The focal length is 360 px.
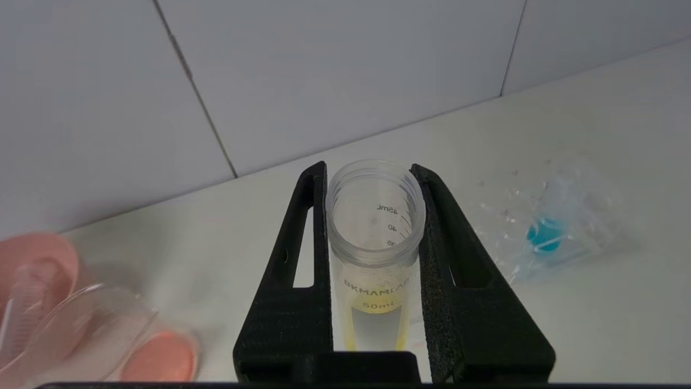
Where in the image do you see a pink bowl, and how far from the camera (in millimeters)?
[14, 259], 365 millimeters

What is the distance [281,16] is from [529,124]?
35.7 cm

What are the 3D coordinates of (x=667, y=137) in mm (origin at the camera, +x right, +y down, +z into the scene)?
(410, -72, 467)

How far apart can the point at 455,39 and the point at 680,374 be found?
38.8cm

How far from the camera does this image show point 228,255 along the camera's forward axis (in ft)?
1.342

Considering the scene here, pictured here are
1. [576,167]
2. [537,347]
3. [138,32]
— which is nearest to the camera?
[537,347]

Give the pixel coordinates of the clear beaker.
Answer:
[93, 332]

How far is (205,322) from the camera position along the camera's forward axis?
0.362 meters

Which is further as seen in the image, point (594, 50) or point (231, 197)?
point (594, 50)

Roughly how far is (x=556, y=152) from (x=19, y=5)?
1.865ft

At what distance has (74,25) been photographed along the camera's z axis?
30.2 centimetres

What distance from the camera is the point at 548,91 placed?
1.783 ft

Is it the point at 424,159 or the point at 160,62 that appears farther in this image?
the point at 424,159

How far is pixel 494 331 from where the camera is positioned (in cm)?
7.0

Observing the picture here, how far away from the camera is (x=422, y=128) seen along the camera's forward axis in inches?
20.27

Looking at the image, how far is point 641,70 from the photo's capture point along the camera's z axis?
1.828 ft

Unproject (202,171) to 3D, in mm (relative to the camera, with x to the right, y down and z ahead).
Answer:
(-184, -30, 461)

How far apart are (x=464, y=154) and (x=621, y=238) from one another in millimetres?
189

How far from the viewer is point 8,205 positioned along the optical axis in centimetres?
40.1
